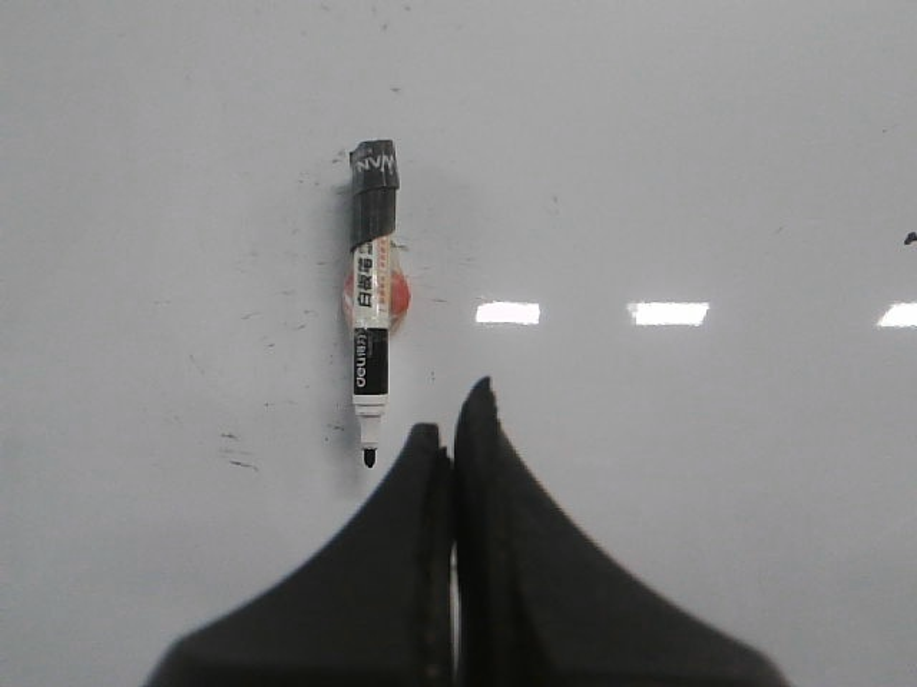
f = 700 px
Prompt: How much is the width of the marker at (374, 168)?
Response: about 1.6cm

